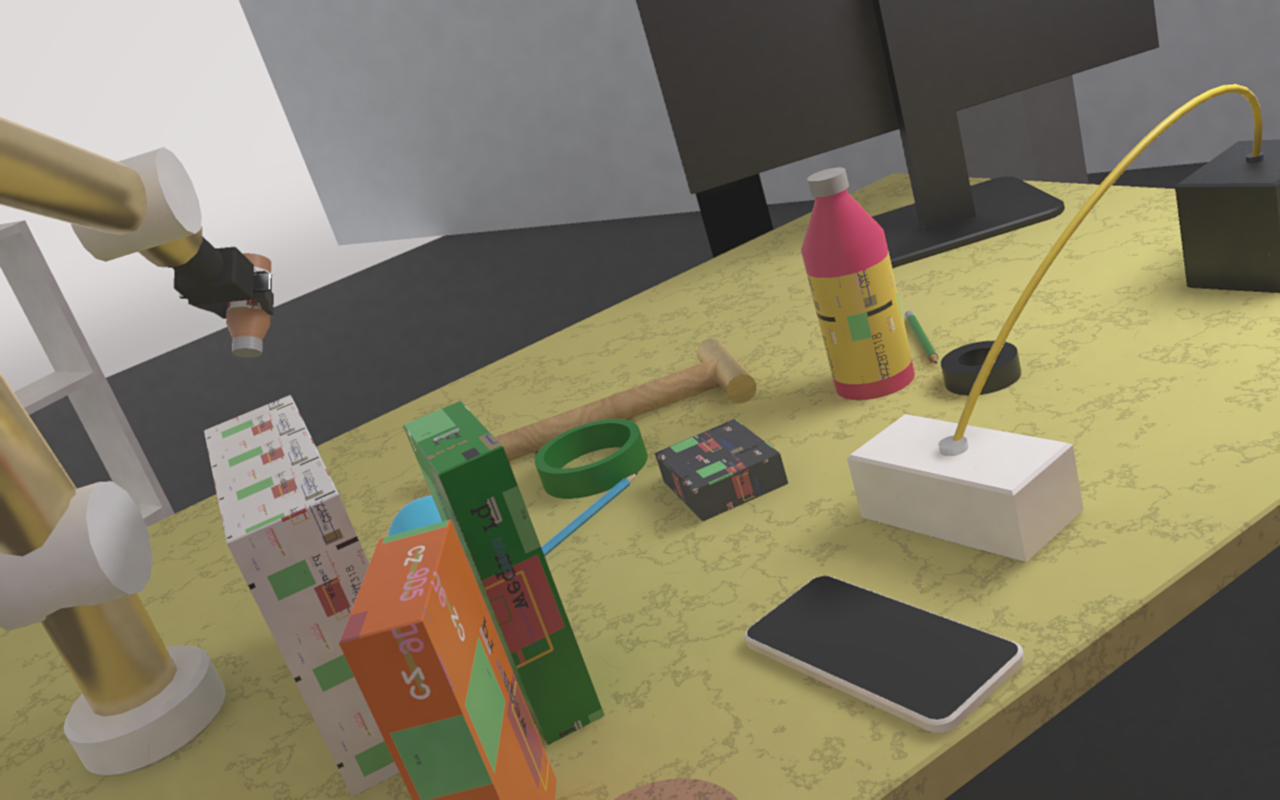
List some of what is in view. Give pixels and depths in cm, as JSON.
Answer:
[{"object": "hammer", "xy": [641, 398], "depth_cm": 105.4}]

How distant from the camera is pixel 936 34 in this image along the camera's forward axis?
1193 mm

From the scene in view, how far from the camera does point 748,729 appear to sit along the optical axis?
638mm

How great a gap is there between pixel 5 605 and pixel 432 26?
4.394m

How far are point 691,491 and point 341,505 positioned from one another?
0.292 m

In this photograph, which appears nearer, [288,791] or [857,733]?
[857,733]

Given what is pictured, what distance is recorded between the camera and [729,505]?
0.860 meters

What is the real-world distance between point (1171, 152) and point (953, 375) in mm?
2810

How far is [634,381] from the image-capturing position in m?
1.148

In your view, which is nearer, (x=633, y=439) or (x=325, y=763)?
(x=325, y=763)

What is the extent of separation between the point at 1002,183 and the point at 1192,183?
0.418 metres

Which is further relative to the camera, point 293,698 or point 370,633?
point 293,698

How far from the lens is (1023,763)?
148.5 centimetres

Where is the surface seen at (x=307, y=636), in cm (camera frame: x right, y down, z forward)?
(-18.2, 13.0, 64.9)

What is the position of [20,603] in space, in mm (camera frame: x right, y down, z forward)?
(-386, 127, 737)

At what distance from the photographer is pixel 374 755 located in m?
0.683

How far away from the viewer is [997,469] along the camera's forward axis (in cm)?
70.7

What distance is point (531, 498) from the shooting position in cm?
97.7
